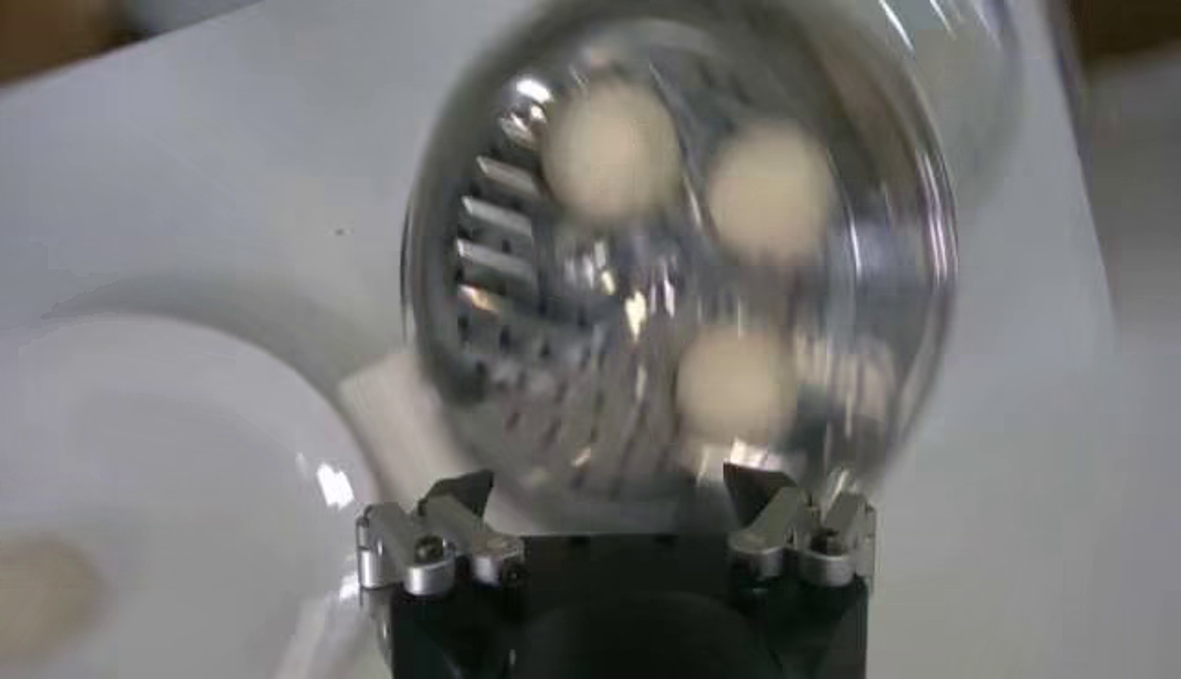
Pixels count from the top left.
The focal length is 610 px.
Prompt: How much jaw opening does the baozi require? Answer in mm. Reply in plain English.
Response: 72 mm or so.

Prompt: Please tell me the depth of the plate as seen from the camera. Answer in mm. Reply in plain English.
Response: Estimated at 422 mm.

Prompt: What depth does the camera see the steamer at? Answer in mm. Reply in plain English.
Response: Depth: 332 mm.

